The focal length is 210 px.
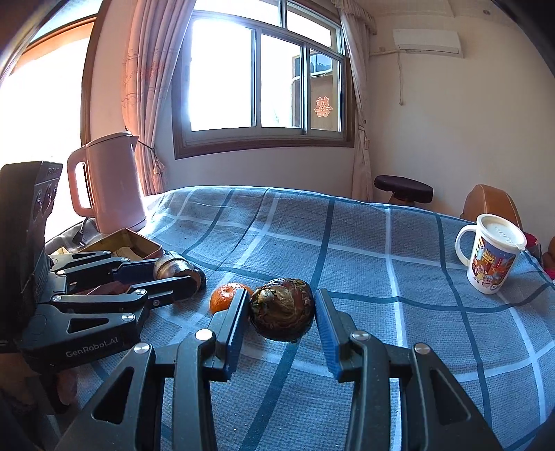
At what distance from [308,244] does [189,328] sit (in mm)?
217

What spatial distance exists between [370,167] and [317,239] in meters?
2.38

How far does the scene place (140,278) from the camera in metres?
0.15

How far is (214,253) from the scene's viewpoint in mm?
324

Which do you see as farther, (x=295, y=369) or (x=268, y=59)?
(x=268, y=59)

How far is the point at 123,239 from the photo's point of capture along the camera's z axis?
0.31 meters

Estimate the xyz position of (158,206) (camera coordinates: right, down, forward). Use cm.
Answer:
(-31.4, -8.3, 48.0)

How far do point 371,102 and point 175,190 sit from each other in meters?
2.49

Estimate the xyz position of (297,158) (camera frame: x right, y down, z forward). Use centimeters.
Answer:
(14.4, -66.0, 166.2)

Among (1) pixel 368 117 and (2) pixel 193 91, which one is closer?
(2) pixel 193 91

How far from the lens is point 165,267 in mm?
149

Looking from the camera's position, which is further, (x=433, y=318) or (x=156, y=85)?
(x=156, y=85)

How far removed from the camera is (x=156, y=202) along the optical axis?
49.8 centimetres

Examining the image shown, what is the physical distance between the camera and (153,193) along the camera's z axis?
3.119ft

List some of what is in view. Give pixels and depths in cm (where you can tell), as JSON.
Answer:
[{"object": "pink kettle", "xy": [111, 180], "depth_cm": 33.8}, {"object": "lidded cartoon mug", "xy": [492, 253]}, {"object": "dark wrinkled round fruit", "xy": [283, 312], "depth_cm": 10.8}, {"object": "small orange", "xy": [227, 296]}]

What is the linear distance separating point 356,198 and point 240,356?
2389 millimetres

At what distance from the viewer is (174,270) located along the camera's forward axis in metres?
0.15

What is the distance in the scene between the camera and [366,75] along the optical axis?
71.37 inches
